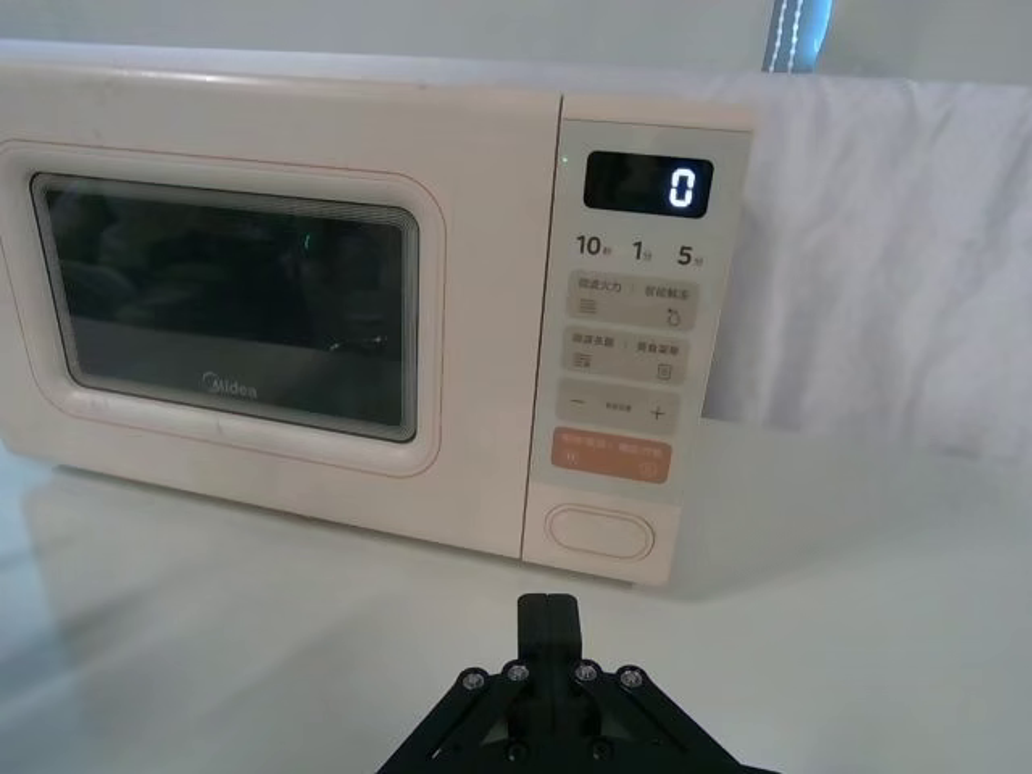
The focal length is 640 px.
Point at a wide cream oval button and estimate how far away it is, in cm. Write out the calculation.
Location: (607, 532)
Opposite edges: (546, 523), (653, 541)
Span in pixels = sqrt((653 - 546)^2 + (541 - 523)^2) = 109 px
Actual span: about 5.7 cm
Distance = focal length * actual span / span in pixels = 640 * 5.7 / 109 = 33.5 cm
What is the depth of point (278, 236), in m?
0.32
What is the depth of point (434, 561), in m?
0.37
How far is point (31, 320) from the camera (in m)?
0.37
